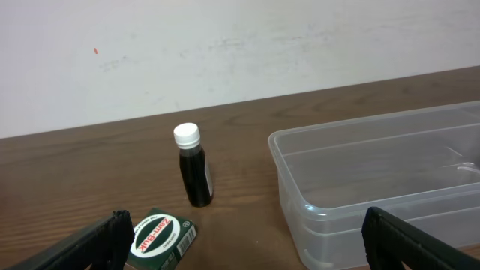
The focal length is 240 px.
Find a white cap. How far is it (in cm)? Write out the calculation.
Location: (185, 131)
Edges: (184, 124), (190, 148)
Apparent size = √((190 - 184)² + (148 - 124)²) = 25 px
True size ≈ 3.1 cm
Distance = focal length × true size / apparent size = 240 × 3.1 / 25 = 29.8 cm
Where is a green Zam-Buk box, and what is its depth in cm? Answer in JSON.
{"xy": [166, 233], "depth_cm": 27.9}
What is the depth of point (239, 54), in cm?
57.2
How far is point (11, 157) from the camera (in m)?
0.50
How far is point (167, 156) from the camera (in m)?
0.46
